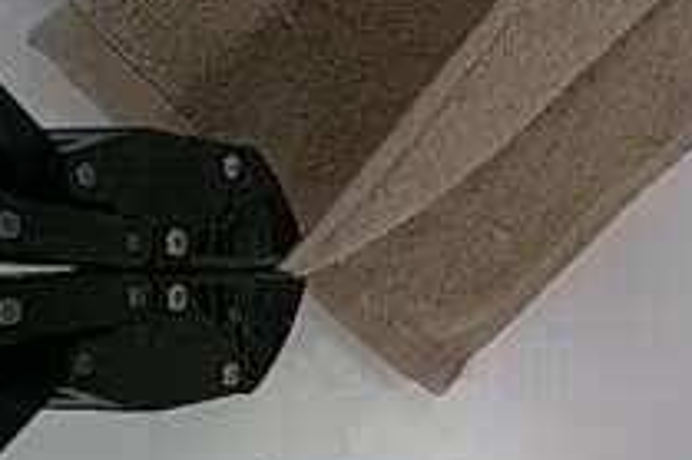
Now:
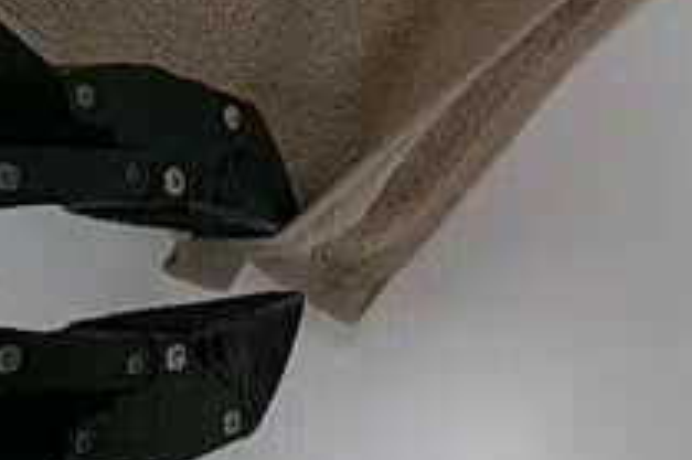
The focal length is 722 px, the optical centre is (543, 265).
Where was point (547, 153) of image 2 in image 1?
[619, 286]
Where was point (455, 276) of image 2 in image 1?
[529, 382]
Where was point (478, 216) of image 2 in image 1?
[555, 334]
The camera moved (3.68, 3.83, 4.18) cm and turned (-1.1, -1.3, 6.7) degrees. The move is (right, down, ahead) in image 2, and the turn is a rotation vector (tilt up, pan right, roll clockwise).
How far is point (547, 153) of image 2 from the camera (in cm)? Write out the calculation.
Same point in image 1: (619, 286)
Lens distortion: small
Without the rotation = (619, 286) rotated by (1.1, 1.3, -6.7) degrees = (637, 262)
Shift in y = 262 − 153 = 109 px
Pixels from centre = 262 − 265 = -3 px
Depth = (focal length × move down − pixels from centre × move ahead) ÷ shift = (722 × 3.83 − (-3) × 4.18) ÷ 109 = (2765.26 − (-12.54)) ÷ 109 = 2777.8 ÷ 109 = 25.5 cm
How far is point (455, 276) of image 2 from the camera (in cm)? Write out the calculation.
Same point in image 1: (529, 382)
Lens distortion: small
Without the rotation = (529, 382) rotated by (1.1, 1.3, -6.7) degrees = (558, 368)
Shift in x = 558 − 455 = 103 px
Pixels from centre = 558 − 543 = 15 px
Depth = (focal length × move right − pixels from centre × move ahead) ÷ shift = (722 × 3.68 − 15 × 4.18) ÷ 103 = (2656.96 − 62.7) ÷ 103 = 2594.26 ÷ 103 = 25.2 cm
